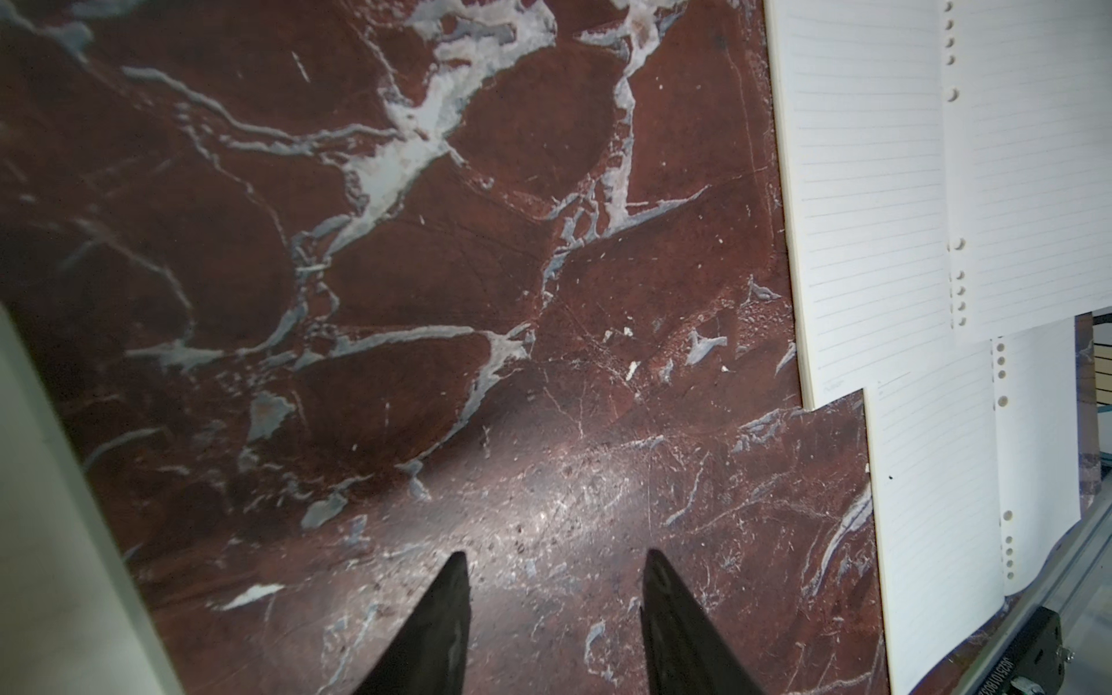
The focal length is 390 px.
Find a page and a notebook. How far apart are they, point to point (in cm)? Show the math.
Page: pixel (928, 413), depth ≈ 25.4 cm
Notebook: pixel (944, 126), depth ≈ 24.3 cm
Gap in the image plane ≈ 17.1 cm
Depth gap = 25.4 − 24.3 = 1.1 cm
Distance = √(gap in the image plane² + depth gap²) = √(17.1² + 1.1²) = 17.1 cm
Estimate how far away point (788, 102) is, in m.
0.192
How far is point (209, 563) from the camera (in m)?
0.109
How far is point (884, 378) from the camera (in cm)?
23.4
